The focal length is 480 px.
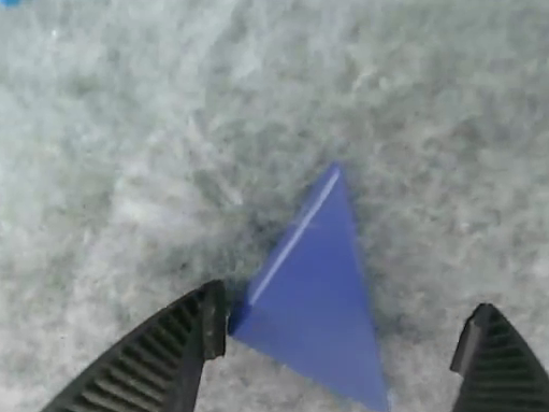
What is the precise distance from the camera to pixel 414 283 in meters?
0.125

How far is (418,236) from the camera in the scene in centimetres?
12.1

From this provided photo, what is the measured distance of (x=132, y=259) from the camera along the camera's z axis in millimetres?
118

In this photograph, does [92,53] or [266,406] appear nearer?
[92,53]

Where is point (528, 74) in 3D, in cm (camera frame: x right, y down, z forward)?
(5.7, -2.9, 11.2)

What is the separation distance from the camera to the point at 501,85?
0.112 metres

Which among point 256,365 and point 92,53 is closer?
point 92,53

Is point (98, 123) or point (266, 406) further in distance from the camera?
point (266, 406)

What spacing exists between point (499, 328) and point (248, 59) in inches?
3.12

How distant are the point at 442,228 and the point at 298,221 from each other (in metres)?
0.037

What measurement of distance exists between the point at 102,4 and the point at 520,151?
0.099 metres

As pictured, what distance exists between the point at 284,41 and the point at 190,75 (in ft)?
0.071

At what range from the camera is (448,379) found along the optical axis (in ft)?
0.438

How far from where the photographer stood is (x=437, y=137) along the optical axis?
0.375ft

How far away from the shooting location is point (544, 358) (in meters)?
0.134

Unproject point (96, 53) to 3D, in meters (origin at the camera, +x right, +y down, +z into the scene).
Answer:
(-0.038, -0.033, 0.105)

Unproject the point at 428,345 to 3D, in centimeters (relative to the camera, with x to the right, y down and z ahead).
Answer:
(4.1, 3.8, 13.0)

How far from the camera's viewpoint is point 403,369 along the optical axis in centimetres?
13.2

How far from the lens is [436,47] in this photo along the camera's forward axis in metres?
0.109

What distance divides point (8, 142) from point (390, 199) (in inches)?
3.52

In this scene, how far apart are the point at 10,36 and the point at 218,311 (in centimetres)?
7.6
